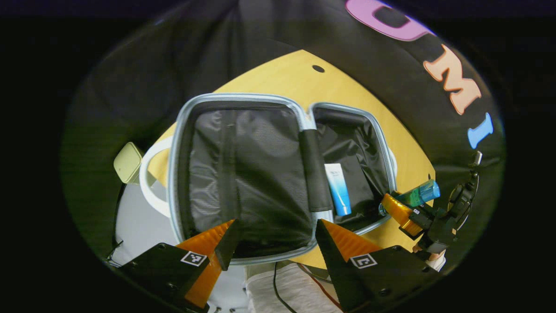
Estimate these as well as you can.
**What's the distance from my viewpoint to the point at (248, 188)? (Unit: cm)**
22 cm

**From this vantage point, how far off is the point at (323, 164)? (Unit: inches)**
10 in

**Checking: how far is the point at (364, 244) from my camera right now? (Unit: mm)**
79 mm

